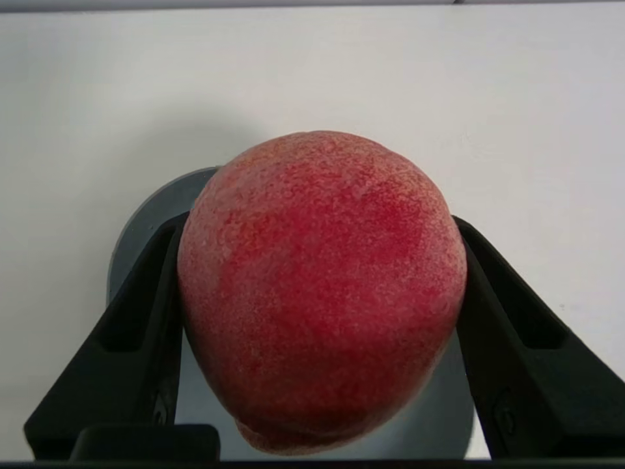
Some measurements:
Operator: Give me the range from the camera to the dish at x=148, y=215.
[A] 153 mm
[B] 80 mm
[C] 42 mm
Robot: [A] 153 mm
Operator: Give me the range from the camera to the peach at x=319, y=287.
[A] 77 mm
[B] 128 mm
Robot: [A] 77 mm
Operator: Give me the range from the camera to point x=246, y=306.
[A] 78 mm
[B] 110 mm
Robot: [A] 78 mm
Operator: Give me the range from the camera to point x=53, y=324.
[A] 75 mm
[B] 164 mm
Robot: [B] 164 mm
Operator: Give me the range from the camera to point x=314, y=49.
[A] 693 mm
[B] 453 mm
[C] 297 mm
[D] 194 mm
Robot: [D] 194 mm
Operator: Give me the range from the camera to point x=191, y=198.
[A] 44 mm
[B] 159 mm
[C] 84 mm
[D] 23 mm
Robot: [B] 159 mm
